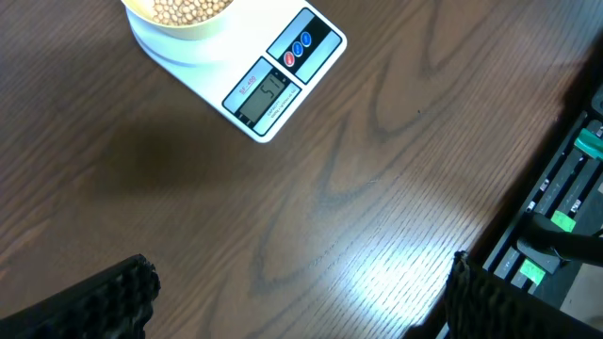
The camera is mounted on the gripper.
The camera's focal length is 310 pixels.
Q: How much left-right adjustment before the fingers are lined up with the white scale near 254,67 in metres? Just the number. Use signs: + is right.
A: -0.051
Q: With depth held fixed, what translation aligns the gripper with the red button near 289,57 in metres? Just the number. Count right and down as positive.
A: [-0.015, -0.036]
Q: what sideways move puts the gripper in line with the blue button near 306,38 in metres? Just the number. Count right as positive.
A: 0.003
